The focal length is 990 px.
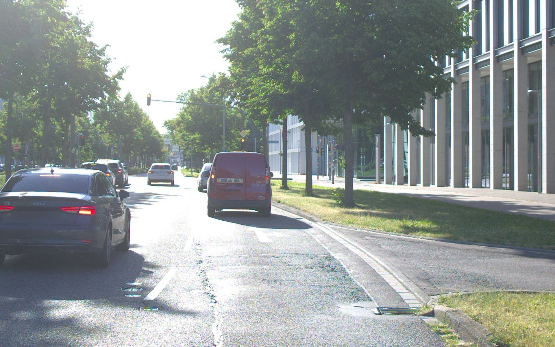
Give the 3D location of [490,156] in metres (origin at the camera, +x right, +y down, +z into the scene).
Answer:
(11.94, -0.77, 55.05)

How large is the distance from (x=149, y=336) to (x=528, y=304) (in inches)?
162

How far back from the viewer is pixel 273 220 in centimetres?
2557

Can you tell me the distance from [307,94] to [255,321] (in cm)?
3270

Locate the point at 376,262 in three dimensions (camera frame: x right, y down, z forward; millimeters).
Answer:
(1573, 1439, 15476)

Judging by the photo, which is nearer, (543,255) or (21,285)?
(21,285)

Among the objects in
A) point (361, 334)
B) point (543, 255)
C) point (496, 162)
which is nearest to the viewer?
point (361, 334)

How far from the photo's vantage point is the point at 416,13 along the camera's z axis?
1148 inches

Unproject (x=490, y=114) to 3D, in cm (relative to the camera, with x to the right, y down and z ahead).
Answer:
(1191, -305, 5494)

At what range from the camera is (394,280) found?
1343 centimetres

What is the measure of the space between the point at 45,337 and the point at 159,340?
102cm

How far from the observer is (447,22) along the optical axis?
29.0m

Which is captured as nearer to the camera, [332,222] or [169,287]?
[169,287]

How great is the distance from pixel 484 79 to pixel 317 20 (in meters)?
27.4

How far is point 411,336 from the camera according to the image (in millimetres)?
9052

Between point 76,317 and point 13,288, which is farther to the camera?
point 13,288

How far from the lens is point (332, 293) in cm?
1191

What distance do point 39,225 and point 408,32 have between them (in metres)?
17.9

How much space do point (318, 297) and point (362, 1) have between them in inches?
742

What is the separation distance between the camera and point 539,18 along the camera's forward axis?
47289 mm

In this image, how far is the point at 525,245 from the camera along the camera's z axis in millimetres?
18130

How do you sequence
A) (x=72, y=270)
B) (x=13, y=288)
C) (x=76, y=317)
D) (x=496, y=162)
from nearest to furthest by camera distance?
(x=76, y=317), (x=13, y=288), (x=72, y=270), (x=496, y=162)

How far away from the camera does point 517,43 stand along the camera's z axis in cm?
4944
